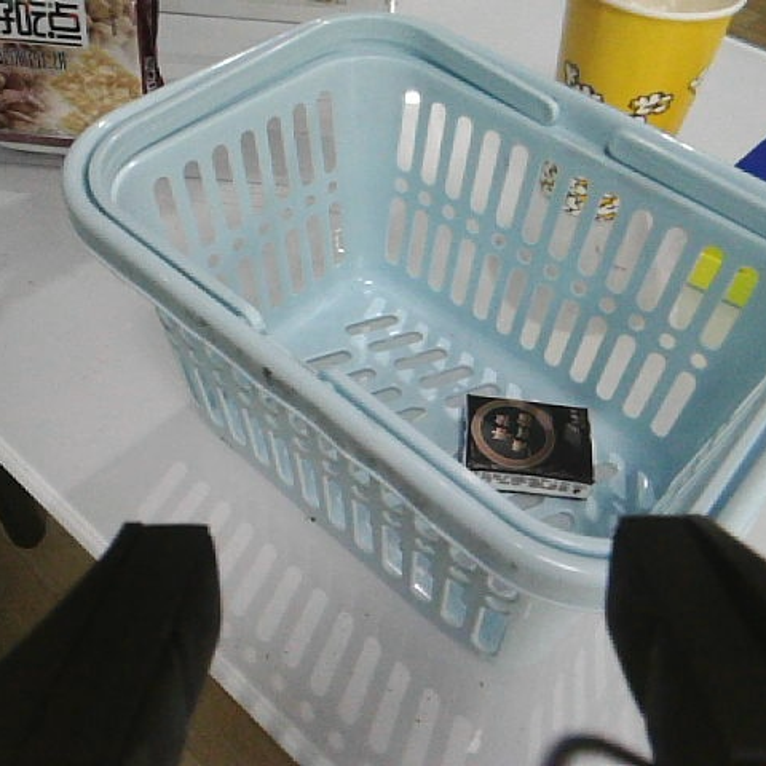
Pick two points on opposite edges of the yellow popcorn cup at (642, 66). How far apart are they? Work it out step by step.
Actual size ≈ 9.7 cm
Edge pixels: (559, 66), (707, 66)
Apparent size = 707 - 559 = 148 px
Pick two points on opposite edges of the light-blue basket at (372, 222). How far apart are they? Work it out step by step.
Actual size ≈ 25.8 cm
Edge pixels: (283, 488), (603, 107)
Apparent size = √((603 - 283)² + (488 - 107)²) = 498 px
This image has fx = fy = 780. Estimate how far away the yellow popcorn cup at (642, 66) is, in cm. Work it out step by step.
Distance from the camera = focal length × actual size / apparent size = 780 × 9.7 / 148 = 51.1 cm
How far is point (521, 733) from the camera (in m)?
0.38
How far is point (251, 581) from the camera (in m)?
0.42
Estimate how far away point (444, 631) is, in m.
0.40
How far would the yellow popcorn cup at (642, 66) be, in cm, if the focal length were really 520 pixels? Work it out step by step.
Distance from the camera = focal length × actual size / apparent size = 520 × 9.7 / 148 = 34.1 cm
